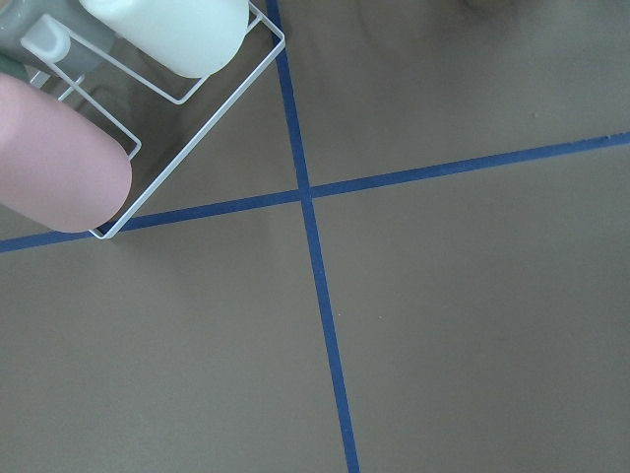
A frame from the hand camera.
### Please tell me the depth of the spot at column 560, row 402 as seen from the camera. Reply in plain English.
About 15.5 inches from the camera.

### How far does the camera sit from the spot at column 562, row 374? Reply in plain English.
Roughly 15.5 inches from the viewpoint.

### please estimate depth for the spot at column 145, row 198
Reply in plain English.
Somewhere near 15.2 inches.

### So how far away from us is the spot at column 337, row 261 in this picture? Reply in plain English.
Looks like 15.4 inches.

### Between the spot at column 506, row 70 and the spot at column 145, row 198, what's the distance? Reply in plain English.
Roughly 12.8 inches.

